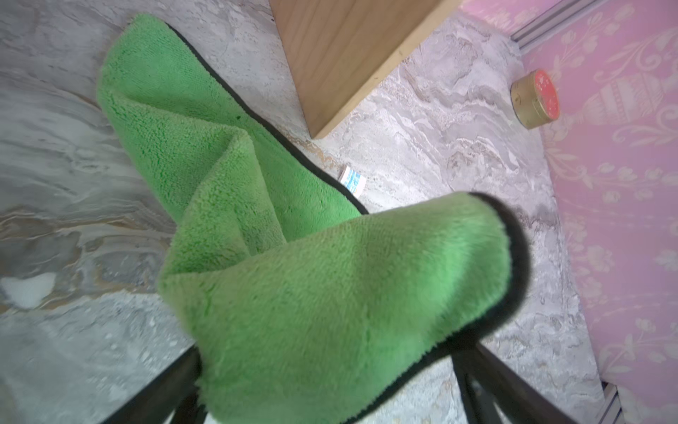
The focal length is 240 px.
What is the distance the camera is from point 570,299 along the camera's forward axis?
1.488 ft

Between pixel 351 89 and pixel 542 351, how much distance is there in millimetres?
481

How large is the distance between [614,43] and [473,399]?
703 mm

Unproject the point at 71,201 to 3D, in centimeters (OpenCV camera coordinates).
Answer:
(-16.6, -0.4, 14.8)

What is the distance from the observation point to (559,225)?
0.482 meters

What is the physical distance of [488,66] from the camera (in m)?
0.442

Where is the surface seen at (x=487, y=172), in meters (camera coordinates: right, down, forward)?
(0.242, -0.053, 0.382)

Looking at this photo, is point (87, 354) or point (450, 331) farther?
point (87, 354)

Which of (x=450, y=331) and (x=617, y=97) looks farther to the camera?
(x=617, y=97)

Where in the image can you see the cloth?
(330,286)

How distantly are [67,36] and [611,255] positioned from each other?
0.826 metres

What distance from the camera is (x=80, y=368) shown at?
139mm

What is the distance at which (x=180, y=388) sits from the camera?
72 mm

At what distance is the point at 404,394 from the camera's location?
0.243 meters

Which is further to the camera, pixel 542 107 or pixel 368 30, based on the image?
pixel 542 107

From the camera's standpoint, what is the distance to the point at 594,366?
459mm

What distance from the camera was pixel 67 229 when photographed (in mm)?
145

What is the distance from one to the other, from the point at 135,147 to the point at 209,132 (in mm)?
46
